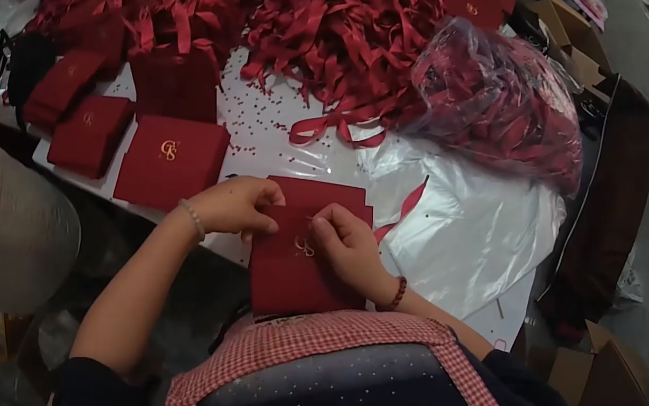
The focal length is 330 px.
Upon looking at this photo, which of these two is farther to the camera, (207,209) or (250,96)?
(250,96)

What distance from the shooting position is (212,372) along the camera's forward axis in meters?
0.195

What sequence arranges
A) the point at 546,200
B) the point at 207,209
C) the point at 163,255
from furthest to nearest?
the point at 546,200
the point at 207,209
the point at 163,255

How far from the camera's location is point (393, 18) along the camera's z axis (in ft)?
1.761

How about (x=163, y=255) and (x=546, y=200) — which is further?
(x=546, y=200)

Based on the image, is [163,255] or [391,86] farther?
[391,86]

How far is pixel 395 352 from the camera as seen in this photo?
20.5cm

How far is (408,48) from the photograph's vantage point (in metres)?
0.511

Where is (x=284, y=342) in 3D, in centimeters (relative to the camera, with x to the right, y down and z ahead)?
(-2.7, 10.1, 21.9)

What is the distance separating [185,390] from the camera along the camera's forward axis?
181 millimetres

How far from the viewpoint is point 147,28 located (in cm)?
41.3

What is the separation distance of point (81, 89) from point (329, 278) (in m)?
0.551

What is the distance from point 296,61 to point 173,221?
37.3 cm

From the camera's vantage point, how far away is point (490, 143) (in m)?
0.470

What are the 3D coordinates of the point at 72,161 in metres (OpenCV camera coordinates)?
(-0.432, -0.092, 0.439)

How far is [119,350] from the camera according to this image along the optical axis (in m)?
0.237

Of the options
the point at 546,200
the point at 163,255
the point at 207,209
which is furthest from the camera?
the point at 546,200

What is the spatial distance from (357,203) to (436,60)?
0.271m

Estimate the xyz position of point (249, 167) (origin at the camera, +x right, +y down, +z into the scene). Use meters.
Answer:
(-0.116, -0.056, 0.496)

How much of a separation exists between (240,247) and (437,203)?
312 mm

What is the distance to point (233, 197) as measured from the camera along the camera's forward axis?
0.333 metres

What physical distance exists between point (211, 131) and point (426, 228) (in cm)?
34.8

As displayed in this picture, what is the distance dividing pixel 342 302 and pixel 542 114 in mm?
463
